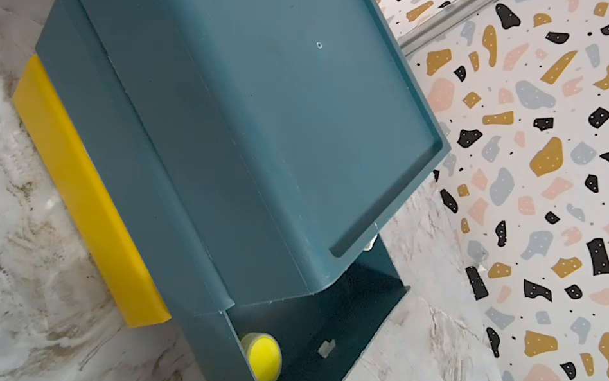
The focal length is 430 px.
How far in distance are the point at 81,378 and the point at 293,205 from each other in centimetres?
23.8

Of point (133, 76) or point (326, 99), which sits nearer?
point (133, 76)

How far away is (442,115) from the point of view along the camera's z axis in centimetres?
84.6

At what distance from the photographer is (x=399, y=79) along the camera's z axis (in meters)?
0.315

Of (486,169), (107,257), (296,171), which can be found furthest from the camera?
(486,169)

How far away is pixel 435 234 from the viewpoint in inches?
29.37

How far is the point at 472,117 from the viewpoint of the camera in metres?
0.814

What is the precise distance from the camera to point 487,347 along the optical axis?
0.755m

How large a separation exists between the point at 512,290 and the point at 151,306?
0.694 meters

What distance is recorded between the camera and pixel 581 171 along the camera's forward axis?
73.0 cm

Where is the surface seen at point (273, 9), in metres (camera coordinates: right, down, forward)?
(-0.018, -0.093, 0.234)

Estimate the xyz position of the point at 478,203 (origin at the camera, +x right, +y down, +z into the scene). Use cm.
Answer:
(30.5, 2.2, 82.5)

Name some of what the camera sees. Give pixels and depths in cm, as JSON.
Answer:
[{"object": "yellow slab", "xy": [86, 187], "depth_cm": 29.0}]

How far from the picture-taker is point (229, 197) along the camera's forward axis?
0.682ft

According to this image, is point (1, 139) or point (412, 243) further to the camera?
point (412, 243)

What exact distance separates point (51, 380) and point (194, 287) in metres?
0.150

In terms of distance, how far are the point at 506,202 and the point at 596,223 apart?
0.124 metres

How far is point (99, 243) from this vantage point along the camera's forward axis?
0.311 meters
